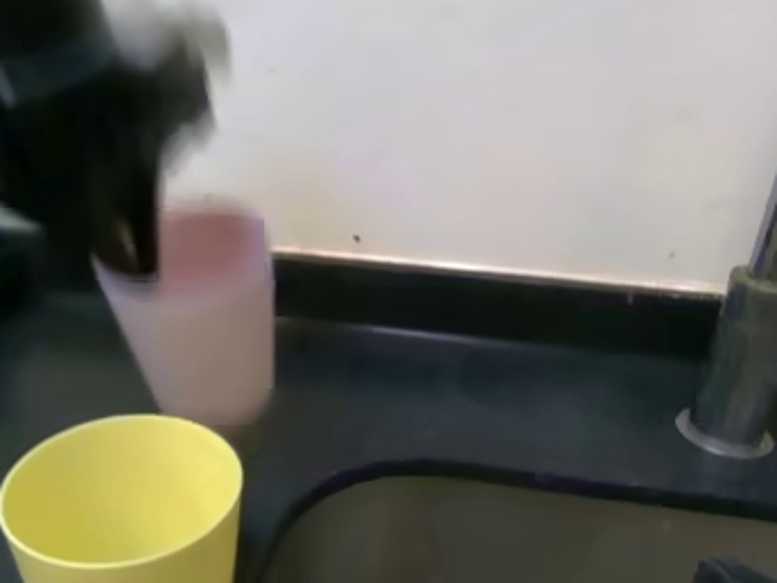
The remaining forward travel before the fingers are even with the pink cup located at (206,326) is 0.214m.
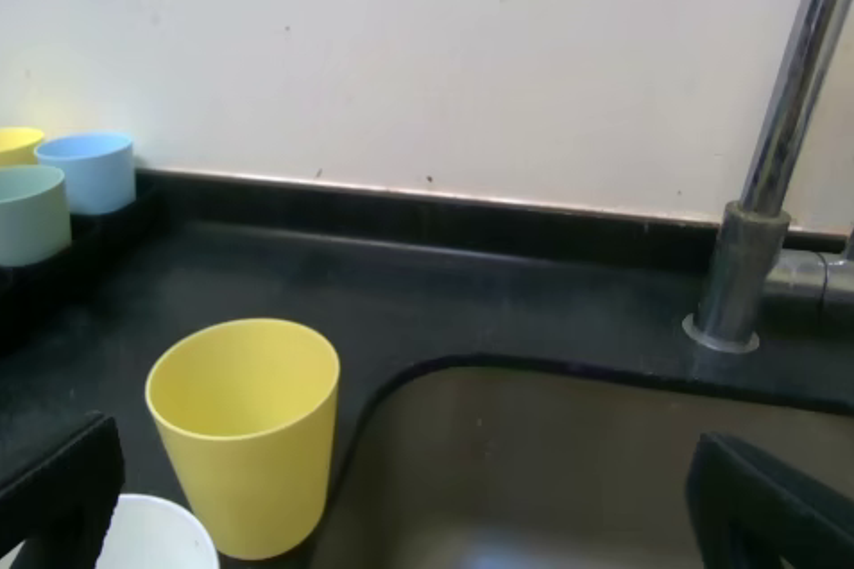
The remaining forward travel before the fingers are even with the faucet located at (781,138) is 0.252m.
